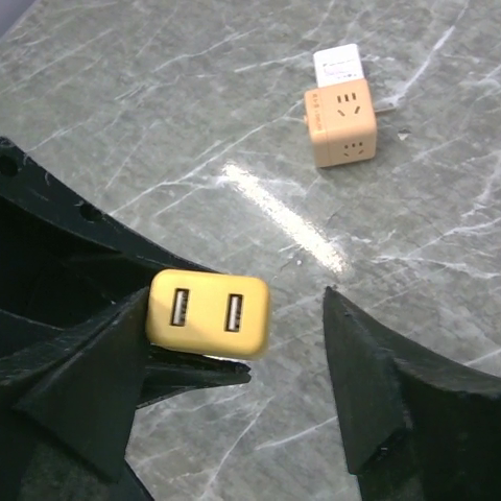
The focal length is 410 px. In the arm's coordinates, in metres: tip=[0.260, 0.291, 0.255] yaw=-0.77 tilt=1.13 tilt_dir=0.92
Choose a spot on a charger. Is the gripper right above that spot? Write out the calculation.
Charger: at (341, 122)
Going straight down, the gripper lands at: (236, 299)
Offset right in the picture ≈ 0.037 m
Offset up in the picture ≈ 0.173 m
Picture right, in the arm's axes = (cos(yaw), sin(yaw)) = (cos(-0.77), sin(-0.77)) = (0.718, -0.696)
Picture up, in the arm's axes = (-sin(yaw), cos(yaw)) = (0.696, 0.718)
Move = offset right · picture right + offset up · picture up = 0.037 · (0.718, -0.696) + 0.173 · (0.696, 0.718) = (0.147, 0.098) m
New position = tip + move = (0.260, 0.291) + (0.147, 0.098) = (0.407, 0.389) m
Length of the move = √(0.147² + 0.098²) = 0.177 m
Lined up (within 0.02 m)? 0.177 ≥ 0.02, so no
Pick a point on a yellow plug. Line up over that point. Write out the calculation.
Yellow plug: at (205, 313)
Going straight down, the gripper lands at: (236, 299)
Offset right in the picture ≈ -0.006 m
Offset up in the picture ≈ -0.006 m
Picture right, in the arm's axes = (cos(yaw), sin(yaw)) = (cos(-0.77), sin(-0.77)) = (0.718, -0.696)
Picture up, in the arm's axes = (-sin(yaw), cos(yaw)) = (0.696, 0.718)
Move = offset right · picture right + offset up · picture up = -0.006 · (0.718, -0.696) + (-0.006) · (0.696, 0.718) = (-0.008, 0.000) m
New position = tip + move = (0.260, 0.291) + (-0.008, 0.000) = (0.252, 0.291) m
Length of the move = √((-0.008)² + 0.000²) = 0.008 m
Lined up already (within 0.02 m)? 0.008 < 0.02, so yes
